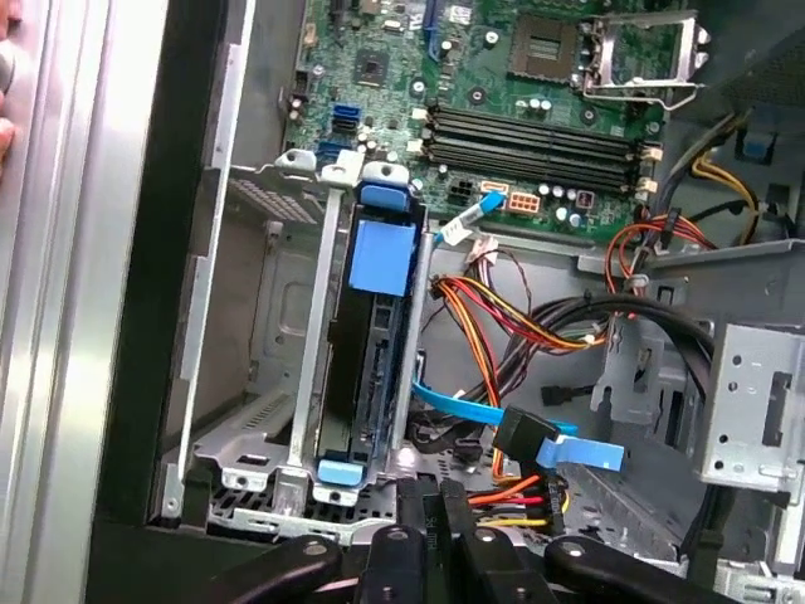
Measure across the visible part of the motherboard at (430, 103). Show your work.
True span ≈ 24.5 cm
Opposite edges: (291, 92), (664, 123)
Span in pixels = sqrt((664 - 291)^2 + (123 - 92)^2) = 374 px
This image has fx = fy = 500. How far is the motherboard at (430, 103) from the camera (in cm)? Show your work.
Distance = focal length * true span / span in pixels = 500 * 24.5 / 374 = 32.8 cm
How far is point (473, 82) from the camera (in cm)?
32.7
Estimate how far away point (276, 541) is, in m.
0.179
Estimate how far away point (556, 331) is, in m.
0.298
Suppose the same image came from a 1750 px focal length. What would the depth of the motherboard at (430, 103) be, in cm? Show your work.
Distance = focal length * true span / span in pixels = 1750 * 24.5 / 374 = 114.6 cm
